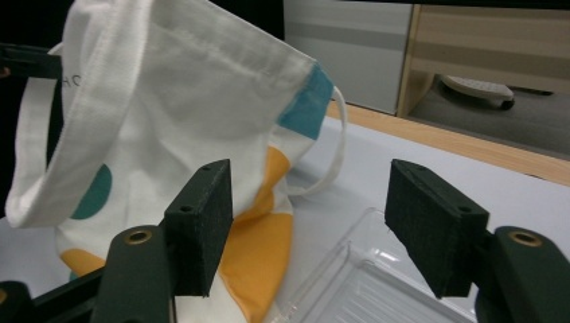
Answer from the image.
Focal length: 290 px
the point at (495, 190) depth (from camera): 36.7 cm
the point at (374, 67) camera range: 149.9 cm
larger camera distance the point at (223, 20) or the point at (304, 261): The point at (304, 261)
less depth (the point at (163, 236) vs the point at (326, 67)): The point at (163, 236)
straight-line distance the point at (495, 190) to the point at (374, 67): 126.0 cm
